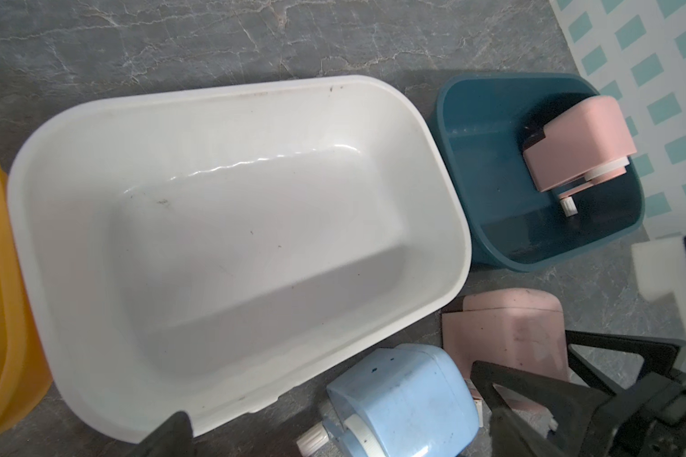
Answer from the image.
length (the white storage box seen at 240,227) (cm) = 24.3
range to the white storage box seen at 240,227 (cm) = 22.5
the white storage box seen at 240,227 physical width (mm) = 163
